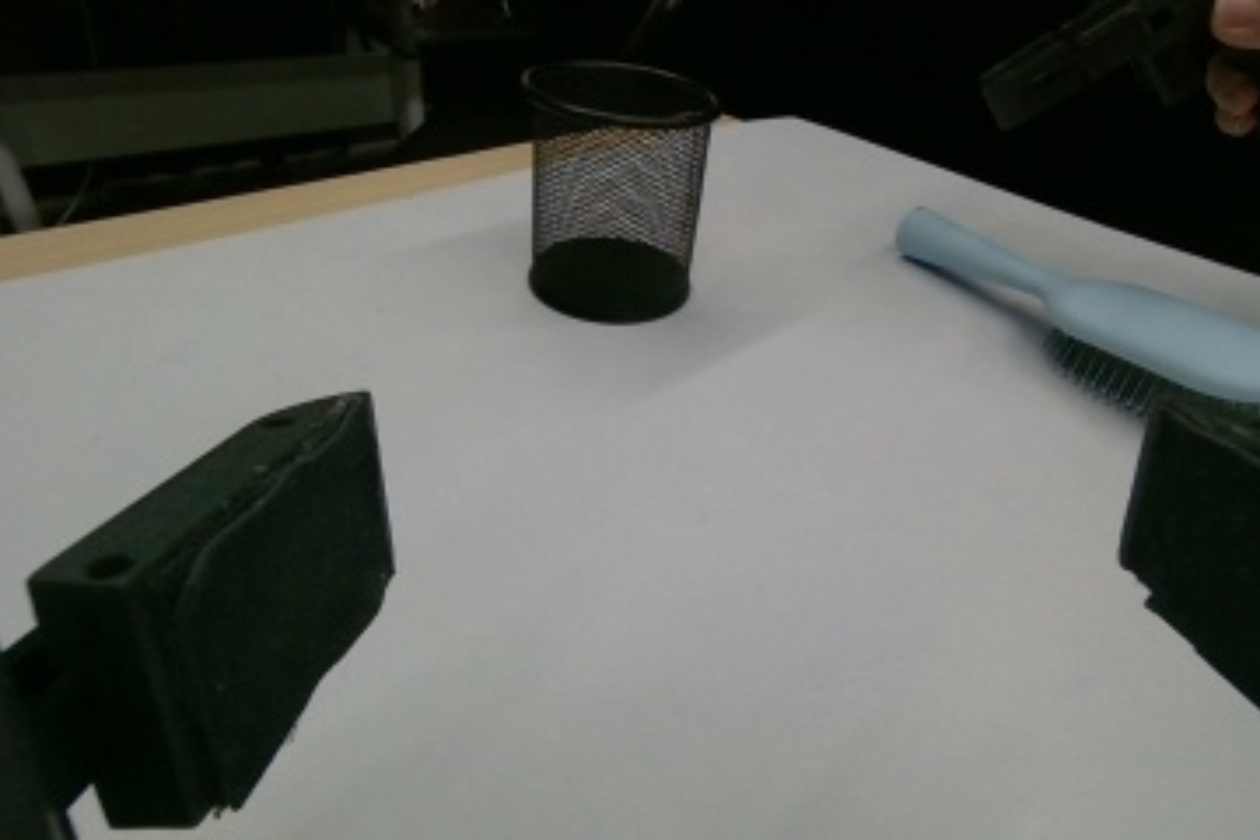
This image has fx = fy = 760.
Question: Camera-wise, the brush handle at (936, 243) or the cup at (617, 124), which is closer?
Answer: the cup

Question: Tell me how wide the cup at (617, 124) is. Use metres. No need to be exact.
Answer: 0.08 m, roughly.

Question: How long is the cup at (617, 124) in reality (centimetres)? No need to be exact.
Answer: I'd say 13 cm.

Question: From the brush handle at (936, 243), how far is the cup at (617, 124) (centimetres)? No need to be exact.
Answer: That's roughly 22 cm.

